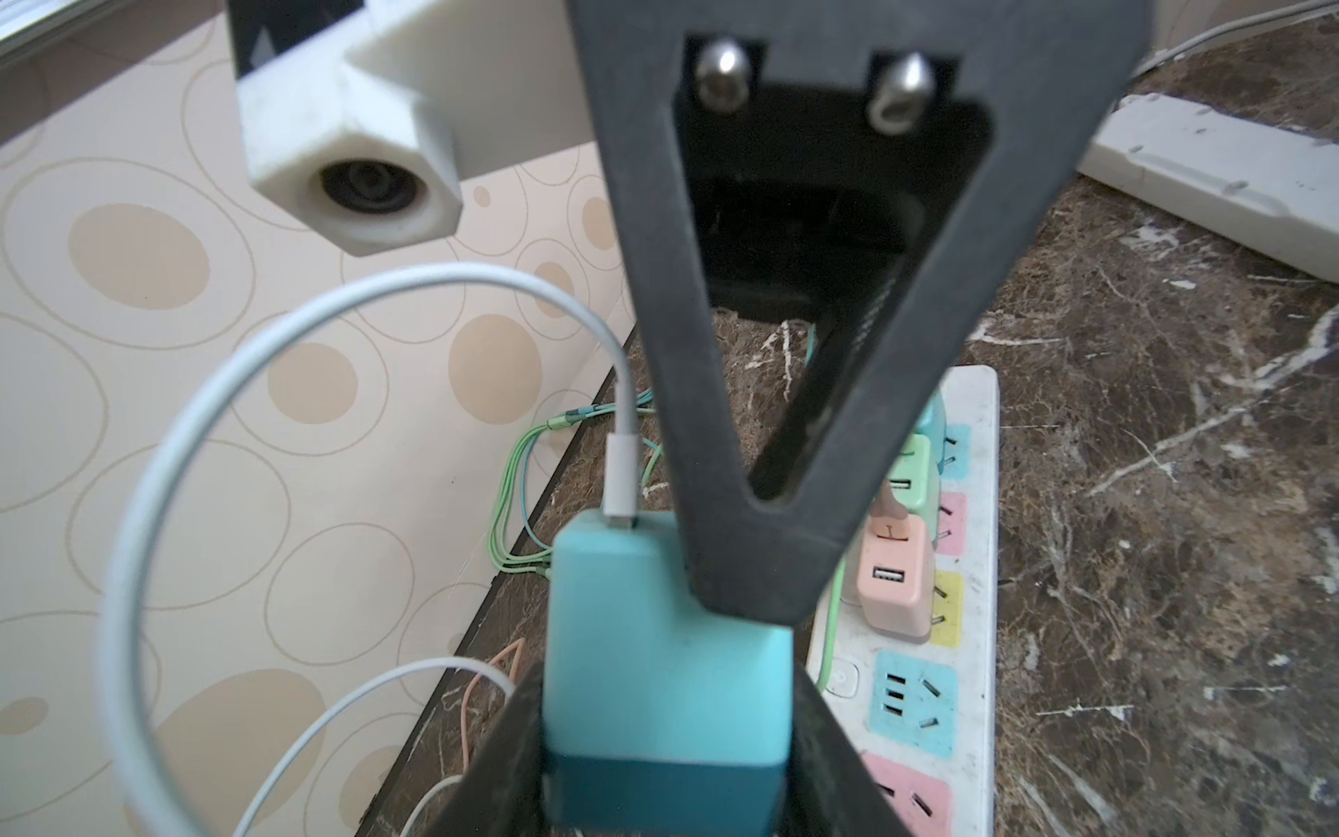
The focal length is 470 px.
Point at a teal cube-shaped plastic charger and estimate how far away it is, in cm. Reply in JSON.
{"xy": [667, 678], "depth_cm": 7.3}
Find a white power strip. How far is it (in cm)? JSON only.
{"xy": [936, 739], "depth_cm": 20.0}
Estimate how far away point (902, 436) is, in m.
0.060
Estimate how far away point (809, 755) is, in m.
0.072
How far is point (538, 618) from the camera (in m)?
0.386
